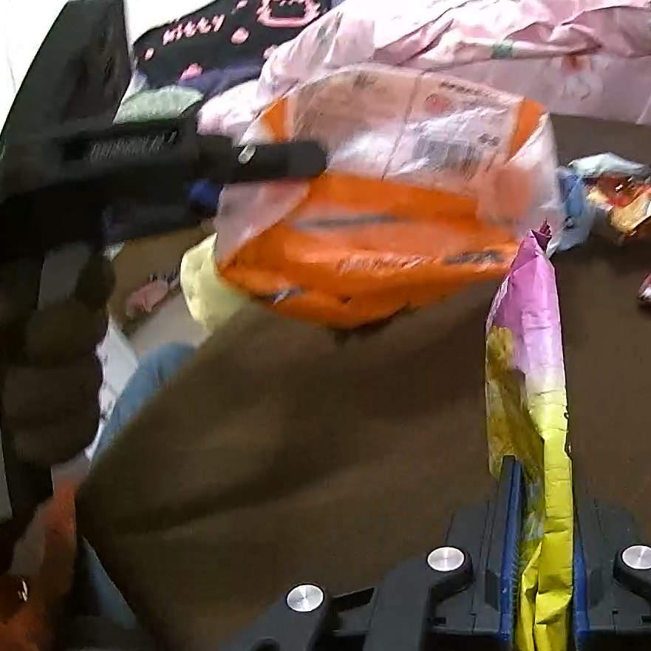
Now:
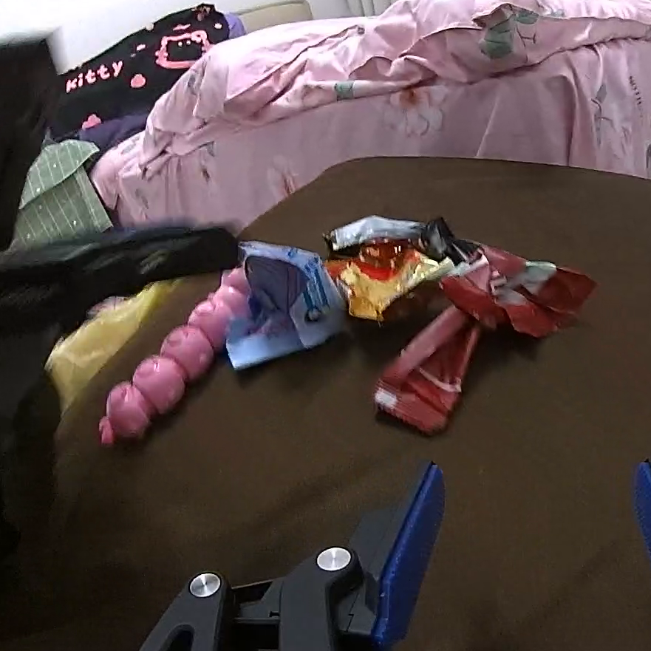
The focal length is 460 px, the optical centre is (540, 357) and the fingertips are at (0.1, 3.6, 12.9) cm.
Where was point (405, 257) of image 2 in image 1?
[638, 191]
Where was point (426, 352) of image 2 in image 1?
out of view
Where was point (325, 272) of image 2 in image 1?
[582, 188]
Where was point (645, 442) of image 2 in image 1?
out of view
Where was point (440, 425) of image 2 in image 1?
out of view
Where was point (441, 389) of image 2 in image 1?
out of view
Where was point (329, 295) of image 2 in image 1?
[584, 209]
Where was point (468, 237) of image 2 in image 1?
out of view
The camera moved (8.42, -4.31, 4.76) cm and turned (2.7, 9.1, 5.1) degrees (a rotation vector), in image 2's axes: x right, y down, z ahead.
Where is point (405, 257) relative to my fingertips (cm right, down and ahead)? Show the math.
In image 1: (638, 191)
Lens distortion: too large to triangulate
Depth ≈ 24.3 cm
Right of the camera ≈ -7.5 cm
Down from the camera ≈ -5.6 cm
Offset = (right, down, depth) − fingertips = (-7.5, -5.6, 24.3) − (0.1, 3.6, 12.9) = (-7.6, -9.2, 11.4) cm
Between the fingers? no
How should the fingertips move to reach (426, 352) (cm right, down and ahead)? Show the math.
In image 1: out of view, so can't triangulate
Depth ≈ 19.7 cm
Right of the camera = (x − centre x) × depth ÷ focal length = (426 − 540) × 19.7 ÷ 460 = -4.9 cm
Down from the camera = (y − centre y) × depth ÷ focal length = (352 − 357) × 19.7 ÷ 460 = -0.2 cm
Offset = (right, down, depth) − fingertips = (-4.9, -0.2, 19.7) − (0.1, 3.6, 12.9) = (-5.0, -3.8, 6.8) cm
Between the fingers? no
